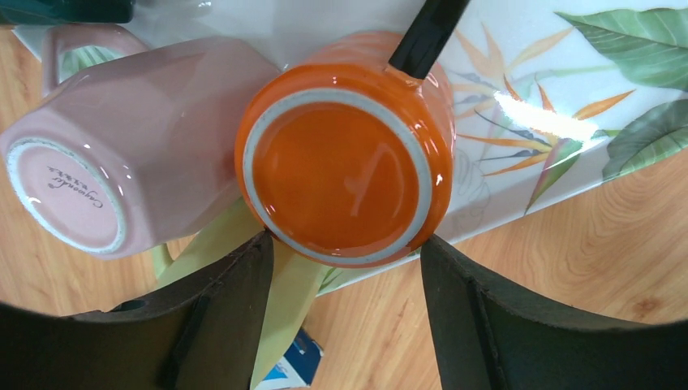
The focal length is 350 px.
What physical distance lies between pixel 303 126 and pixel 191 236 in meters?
0.212

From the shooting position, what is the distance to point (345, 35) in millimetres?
181

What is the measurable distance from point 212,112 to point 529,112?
0.153 m

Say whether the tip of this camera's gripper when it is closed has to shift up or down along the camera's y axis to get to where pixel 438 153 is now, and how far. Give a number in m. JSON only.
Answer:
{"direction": "up", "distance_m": 0.031}

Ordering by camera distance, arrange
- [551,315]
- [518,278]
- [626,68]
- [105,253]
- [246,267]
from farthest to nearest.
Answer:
1. [518,278]
2. [626,68]
3. [105,253]
4. [246,267]
5. [551,315]

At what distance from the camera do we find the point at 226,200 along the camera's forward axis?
0.528 ft

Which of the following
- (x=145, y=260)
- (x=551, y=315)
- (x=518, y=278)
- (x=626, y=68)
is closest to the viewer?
(x=551, y=315)

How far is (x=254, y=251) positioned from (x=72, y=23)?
0.481 feet

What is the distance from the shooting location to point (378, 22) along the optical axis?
175 mm

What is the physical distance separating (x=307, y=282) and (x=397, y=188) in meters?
0.099

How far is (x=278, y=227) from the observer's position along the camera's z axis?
13.8cm

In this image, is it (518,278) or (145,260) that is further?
(145,260)

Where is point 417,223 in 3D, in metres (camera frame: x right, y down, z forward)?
(0.023, 0.009, 0.122)

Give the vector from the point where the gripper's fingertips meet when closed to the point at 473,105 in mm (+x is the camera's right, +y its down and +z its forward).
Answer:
(66, -66, 34)

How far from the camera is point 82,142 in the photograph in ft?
0.362

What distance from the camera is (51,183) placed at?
0.123 meters

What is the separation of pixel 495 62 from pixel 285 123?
11.5 cm

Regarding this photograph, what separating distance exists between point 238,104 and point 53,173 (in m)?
0.073

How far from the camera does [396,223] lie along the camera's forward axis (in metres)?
0.124

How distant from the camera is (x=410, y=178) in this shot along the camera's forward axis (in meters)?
0.114

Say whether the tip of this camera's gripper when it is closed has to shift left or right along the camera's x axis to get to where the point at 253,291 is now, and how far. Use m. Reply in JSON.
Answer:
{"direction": "left", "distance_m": 0.030}

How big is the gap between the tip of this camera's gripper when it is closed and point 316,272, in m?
0.063

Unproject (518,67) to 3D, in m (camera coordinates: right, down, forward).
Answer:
(0.082, -0.064, 0.170)

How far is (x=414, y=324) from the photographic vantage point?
0.901 feet

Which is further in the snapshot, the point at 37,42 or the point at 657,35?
the point at 37,42

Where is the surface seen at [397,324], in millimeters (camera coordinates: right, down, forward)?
(38, 100, 279)

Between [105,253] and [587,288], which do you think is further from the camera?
[587,288]
